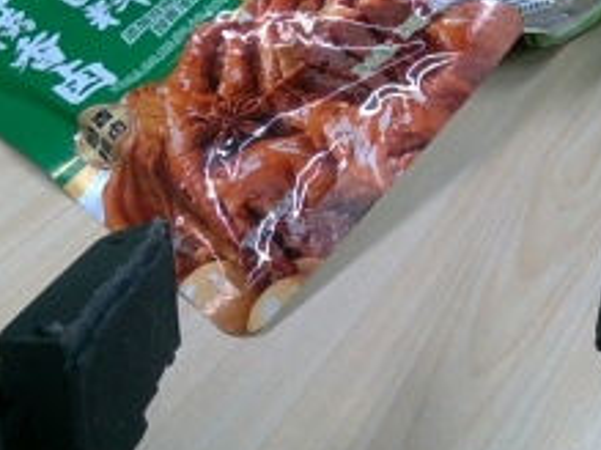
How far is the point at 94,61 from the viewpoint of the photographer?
0.236 m

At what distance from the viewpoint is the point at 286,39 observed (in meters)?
0.229

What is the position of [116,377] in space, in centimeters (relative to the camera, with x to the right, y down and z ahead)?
(-2.3, 1.9, 7.6)

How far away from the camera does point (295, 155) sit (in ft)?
0.669

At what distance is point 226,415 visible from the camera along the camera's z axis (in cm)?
16.6

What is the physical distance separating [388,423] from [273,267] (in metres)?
0.059

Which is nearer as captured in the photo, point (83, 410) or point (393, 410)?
point (83, 410)

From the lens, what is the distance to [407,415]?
0.547 ft

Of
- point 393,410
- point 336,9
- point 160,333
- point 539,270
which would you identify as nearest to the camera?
point 160,333

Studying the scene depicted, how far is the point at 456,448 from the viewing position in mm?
161

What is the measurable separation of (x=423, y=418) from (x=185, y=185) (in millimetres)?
106

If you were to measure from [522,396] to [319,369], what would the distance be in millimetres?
60

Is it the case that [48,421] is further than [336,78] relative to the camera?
No

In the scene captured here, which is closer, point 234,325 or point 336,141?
point 234,325

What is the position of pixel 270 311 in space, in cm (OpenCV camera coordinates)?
(-0.9, 2.7, 18.4)

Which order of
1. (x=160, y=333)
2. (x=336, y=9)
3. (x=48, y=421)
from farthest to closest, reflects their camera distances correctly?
(x=336, y=9)
(x=160, y=333)
(x=48, y=421)

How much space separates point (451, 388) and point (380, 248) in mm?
53

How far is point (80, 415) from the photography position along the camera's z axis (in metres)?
0.068

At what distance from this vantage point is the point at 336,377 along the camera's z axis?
17.3cm

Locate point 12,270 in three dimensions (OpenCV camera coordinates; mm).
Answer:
(-90, 14, 193)

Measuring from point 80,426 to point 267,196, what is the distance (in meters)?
0.135

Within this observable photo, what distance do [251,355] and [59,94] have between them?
125 mm

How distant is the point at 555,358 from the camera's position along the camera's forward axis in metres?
0.179
